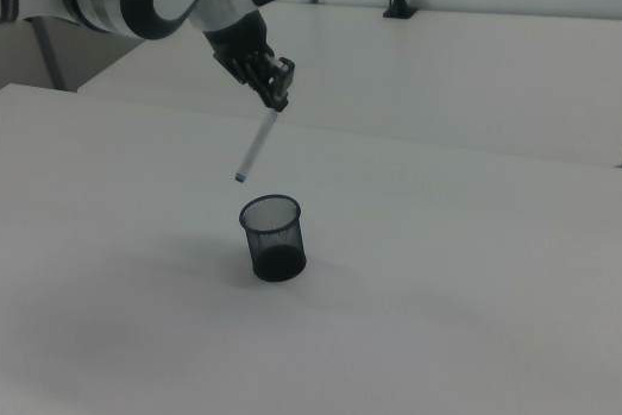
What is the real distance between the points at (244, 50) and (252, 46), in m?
0.01
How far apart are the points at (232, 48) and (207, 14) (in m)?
0.06
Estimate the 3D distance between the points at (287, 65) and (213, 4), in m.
0.13
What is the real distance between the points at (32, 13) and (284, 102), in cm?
35.7
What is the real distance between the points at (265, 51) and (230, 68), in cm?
9.0
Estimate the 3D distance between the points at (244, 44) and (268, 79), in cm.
8.1
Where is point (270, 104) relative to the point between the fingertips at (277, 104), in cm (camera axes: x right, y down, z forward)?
-1.0, 0.0, 0.2
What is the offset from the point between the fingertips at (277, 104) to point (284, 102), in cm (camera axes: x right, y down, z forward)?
1.0, 0.0, -2.0
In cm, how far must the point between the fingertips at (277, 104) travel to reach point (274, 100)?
3.1
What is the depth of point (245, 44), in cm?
88.7
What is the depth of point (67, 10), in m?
0.80
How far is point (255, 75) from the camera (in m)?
0.94
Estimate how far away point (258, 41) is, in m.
0.90
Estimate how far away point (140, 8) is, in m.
0.73
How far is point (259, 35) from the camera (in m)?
0.90
